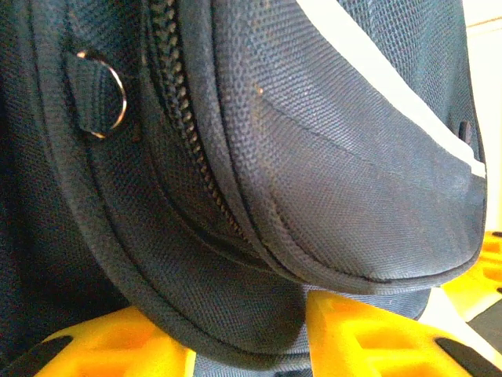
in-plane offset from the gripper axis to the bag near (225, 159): Left 6 mm / up 51 mm.
